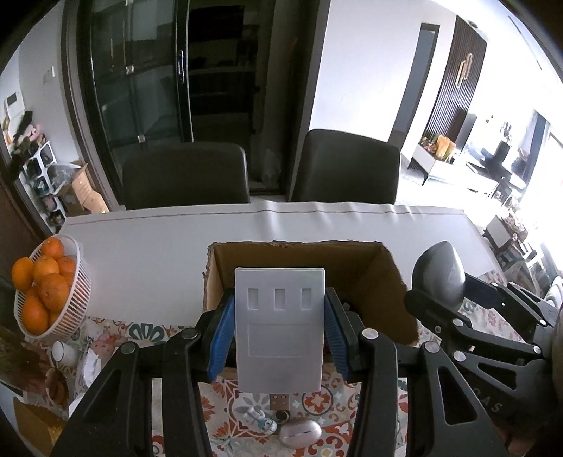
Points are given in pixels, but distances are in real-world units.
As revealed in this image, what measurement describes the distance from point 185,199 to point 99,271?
0.956ft

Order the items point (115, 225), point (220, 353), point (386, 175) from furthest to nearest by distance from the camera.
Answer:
point (386, 175)
point (115, 225)
point (220, 353)

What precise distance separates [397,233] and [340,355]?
1.741ft

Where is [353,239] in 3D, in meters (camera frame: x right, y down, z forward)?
(0.173, 0.001, 0.484)

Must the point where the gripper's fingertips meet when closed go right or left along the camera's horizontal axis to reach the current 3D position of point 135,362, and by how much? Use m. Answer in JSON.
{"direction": "left", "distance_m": 0.050}

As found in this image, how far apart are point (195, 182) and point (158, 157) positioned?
0.420 ft

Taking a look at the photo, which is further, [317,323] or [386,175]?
[386,175]

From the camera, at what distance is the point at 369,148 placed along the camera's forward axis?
2.133 ft

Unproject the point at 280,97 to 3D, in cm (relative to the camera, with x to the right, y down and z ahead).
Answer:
(0.8, -93.1, 120.7)

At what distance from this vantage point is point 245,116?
105.66 inches

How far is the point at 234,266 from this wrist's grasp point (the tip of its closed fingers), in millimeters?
165

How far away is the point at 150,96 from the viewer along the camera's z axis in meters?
0.931

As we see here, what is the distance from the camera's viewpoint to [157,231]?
0.445 m

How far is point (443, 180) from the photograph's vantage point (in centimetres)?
208.2

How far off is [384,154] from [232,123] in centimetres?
241.3

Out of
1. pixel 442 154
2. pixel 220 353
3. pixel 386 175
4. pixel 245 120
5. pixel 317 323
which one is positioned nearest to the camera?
pixel 220 353

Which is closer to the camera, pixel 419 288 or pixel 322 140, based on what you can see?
pixel 419 288

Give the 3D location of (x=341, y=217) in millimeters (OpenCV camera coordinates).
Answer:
(156, -54, 528)

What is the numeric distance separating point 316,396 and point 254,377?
0.824ft

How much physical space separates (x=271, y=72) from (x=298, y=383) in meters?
1.484

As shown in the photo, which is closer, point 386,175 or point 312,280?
point 312,280

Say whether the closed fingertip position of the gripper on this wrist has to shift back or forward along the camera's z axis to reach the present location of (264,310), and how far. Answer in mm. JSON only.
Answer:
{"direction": "back", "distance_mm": 23}

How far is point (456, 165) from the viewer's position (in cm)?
190.1

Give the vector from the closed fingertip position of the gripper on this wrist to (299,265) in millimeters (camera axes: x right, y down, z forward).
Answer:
(29, 1, 163)

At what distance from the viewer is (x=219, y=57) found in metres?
2.013

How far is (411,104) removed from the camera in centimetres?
222.3

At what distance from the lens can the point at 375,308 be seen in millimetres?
295
